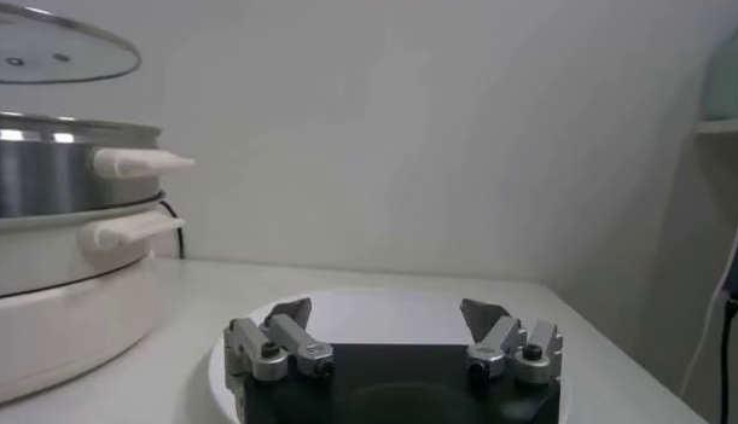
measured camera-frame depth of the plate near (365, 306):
49.2 centimeters.
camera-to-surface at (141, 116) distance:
67.1 centimeters.
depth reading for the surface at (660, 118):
63.6 centimeters.
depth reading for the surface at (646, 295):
68.7 centimeters.
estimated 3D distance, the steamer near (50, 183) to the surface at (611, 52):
73.2 centimeters.
